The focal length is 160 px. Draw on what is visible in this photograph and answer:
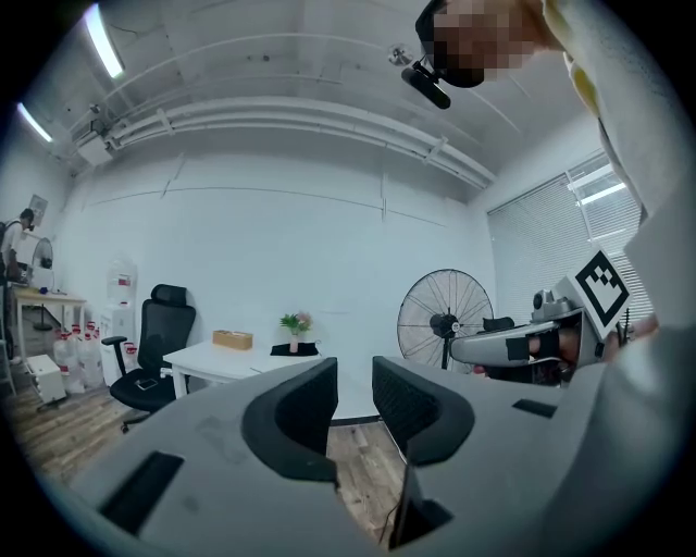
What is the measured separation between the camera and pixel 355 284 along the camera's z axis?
1.42 m

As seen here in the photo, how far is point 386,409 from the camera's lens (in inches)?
3.11

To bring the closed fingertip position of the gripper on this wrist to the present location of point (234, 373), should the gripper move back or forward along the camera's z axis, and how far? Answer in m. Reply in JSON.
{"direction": "forward", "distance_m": 0.512}

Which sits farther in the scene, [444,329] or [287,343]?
[287,343]

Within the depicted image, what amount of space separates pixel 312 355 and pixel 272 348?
0.987 feet

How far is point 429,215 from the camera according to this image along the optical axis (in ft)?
5.70

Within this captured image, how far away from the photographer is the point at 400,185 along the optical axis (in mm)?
1717

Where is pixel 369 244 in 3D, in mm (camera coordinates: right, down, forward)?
(169, -306, 1503)

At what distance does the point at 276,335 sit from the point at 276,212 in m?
1.05

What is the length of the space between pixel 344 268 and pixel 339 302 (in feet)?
0.99

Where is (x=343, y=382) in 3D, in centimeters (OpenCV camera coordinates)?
(-6.8, 89.8, 125.7)

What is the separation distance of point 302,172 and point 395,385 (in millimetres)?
1847

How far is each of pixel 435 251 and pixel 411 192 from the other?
0.76 meters

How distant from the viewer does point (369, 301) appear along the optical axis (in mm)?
1421

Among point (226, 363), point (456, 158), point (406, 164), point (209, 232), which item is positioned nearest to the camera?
point (226, 363)

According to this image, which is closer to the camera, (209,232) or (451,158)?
(209,232)

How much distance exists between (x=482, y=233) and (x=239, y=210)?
2.68m

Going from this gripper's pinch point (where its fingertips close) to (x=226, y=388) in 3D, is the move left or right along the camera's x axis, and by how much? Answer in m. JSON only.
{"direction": "left", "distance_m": 0.067}

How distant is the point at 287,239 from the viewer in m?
1.33

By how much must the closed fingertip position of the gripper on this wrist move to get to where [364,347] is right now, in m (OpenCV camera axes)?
(0.111, 0.556, 1.238)

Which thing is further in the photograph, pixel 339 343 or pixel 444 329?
pixel 339 343

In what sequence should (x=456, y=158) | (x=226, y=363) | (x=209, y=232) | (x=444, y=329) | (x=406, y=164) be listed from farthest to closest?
(x=406, y=164) > (x=456, y=158) > (x=209, y=232) > (x=444, y=329) > (x=226, y=363)

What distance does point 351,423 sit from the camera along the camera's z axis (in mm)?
1206

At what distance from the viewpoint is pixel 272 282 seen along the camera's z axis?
49.39 inches

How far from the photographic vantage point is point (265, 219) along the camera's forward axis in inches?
51.49

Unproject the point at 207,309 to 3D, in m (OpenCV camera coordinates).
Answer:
(-1.181, 0.267, 1.083)

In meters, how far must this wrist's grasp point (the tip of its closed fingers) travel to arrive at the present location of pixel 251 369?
0.91
